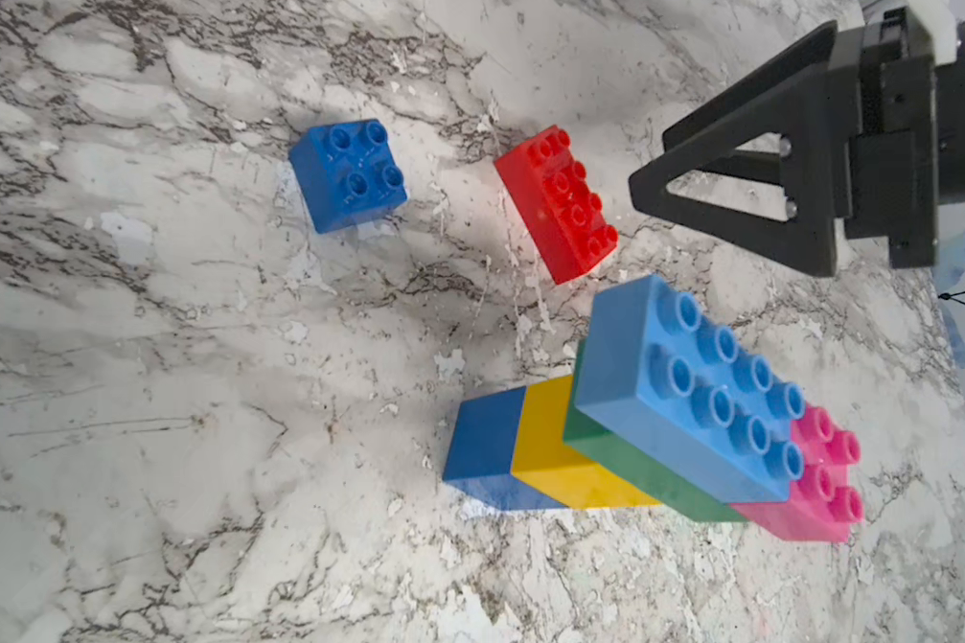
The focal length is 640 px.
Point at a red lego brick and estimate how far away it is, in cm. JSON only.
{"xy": [558, 204], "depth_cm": 29.7}
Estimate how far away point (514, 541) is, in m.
0.26
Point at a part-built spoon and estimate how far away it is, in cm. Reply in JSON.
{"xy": [684, 411], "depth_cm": 15.3}
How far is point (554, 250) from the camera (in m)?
0.30
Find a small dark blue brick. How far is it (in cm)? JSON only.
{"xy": [347, 176], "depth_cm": 22.5}
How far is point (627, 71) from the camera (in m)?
0.40
